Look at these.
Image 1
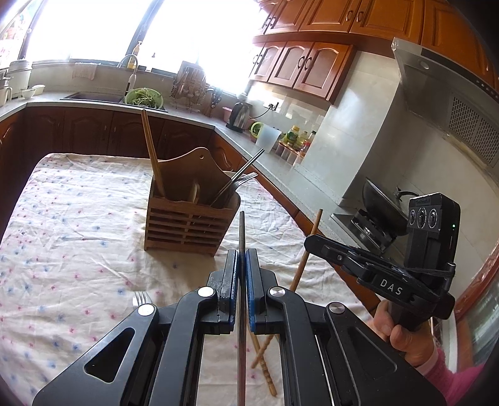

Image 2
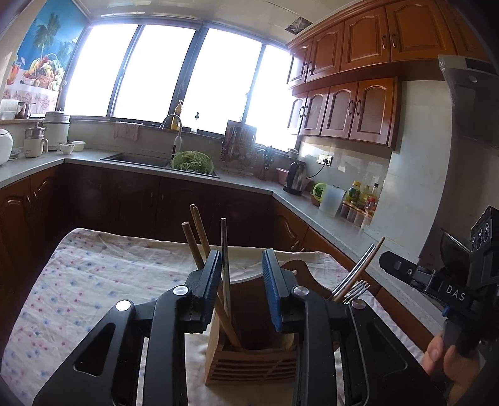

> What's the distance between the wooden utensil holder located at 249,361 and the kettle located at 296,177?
1313 mm.
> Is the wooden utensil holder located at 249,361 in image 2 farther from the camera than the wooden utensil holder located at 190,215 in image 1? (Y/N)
N.
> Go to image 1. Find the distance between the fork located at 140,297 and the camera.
225 mm.
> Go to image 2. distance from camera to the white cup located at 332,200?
1025 mm.
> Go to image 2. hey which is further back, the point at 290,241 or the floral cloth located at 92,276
The point at 290,241.
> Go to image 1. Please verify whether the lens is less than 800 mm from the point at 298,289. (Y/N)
Y.
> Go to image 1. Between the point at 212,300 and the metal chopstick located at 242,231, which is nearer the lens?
The point at 212,300.
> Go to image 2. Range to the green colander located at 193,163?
1332 mm.
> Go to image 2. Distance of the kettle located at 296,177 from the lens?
1368 mm.
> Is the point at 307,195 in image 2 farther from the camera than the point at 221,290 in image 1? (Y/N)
Y.
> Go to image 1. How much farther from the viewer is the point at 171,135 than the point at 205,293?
1108 mm.
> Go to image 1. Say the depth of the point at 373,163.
848 mm.
